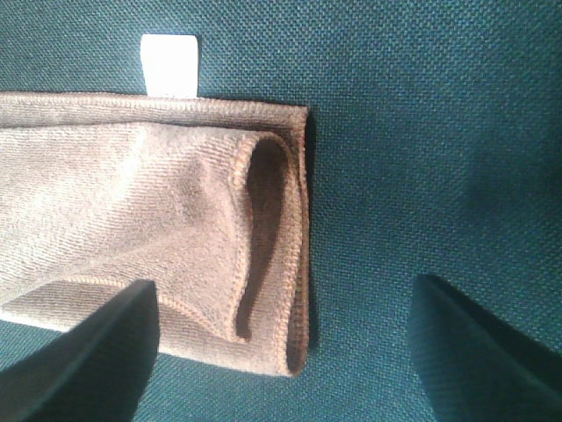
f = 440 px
the depth at the surface at <373, 134>? A rough figure will do.
Answer: 17 centimeters
Camera distance of the surface at <133, 374>? A rough figure will do.
Answer: 10 centimeters
The surface at <35, 111> nearer to the lens than the surface at <112, 404>?
Answer: no
Am I right that the surface at <427, 386> is closer to the camera than the surface at <112, 99>, or not?
Answer: yes
